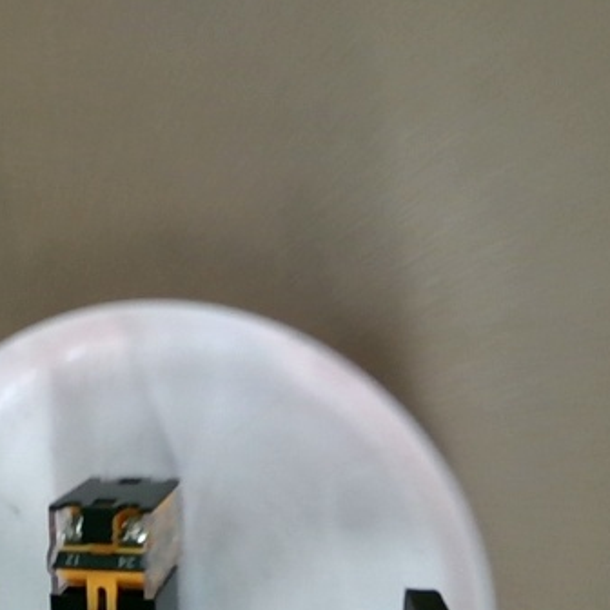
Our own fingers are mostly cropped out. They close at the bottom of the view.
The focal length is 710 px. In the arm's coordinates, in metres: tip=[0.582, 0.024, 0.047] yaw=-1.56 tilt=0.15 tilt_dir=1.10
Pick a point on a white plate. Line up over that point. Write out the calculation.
White plate: pixel (324, 509)
Where the gripper would land: (231, 543)
Gap right in the image ≈ 0.027 m
Gap up in the image ≈ 0.012 m
Image right, in the arm's axes = (cos(yaw), sin(yaw)) = (cos(-1.56), sin(-1.56)) = (0.011, -1.000)
Image up, in the arm's axes = (-sin(yaw), cos(yaw)) = (1.000, 0.011)
Move = gap right * image right + gap up * image up = 0.027 * (0.011, -1.000) + 0.012 * (1.000, 0.011) = (0.012, -0.027) m
Goal = tip + move = (0.582, 0.024) + (0.012, -0.027) = (0.594, -0.003) m
Length of the move = sqrt(0.012^2 + (-0.027)^2) = 0.030 m
Lined up to begin with (within 0.02 m)? 0.030 >= 0.02, so no
